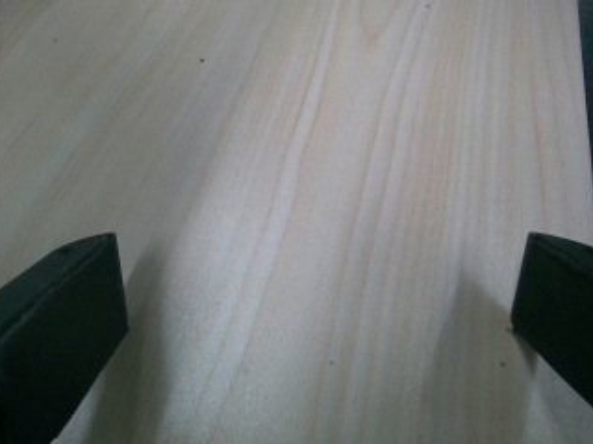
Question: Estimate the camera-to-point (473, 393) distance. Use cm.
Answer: It's 9.2 centimetres away.

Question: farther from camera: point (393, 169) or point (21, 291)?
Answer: Point (393, 169), I'd say.

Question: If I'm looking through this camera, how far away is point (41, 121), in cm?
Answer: That's 12.0 centimetres.

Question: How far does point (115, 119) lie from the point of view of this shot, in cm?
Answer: 12.2 centimetres.

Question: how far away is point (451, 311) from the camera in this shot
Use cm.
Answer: 10.1 centimetres or so.

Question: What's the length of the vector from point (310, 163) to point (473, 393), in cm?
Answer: Roughly 7.1 centimetres in a straight line.

